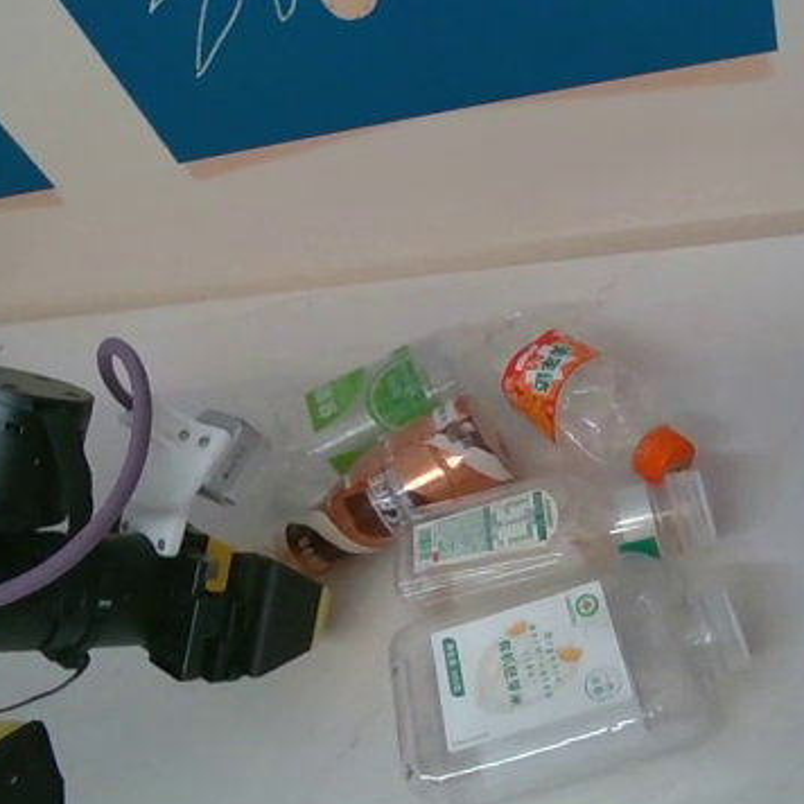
Which edge of the photo, right or left, is the orange label seen at [534, 382] farther from?
Left

If air were blown at the orange label seen at [534, 382] from the outside inward toward the photo's middle, which way would the orange label seen at [534, 382] be pushed, right or left?
Left

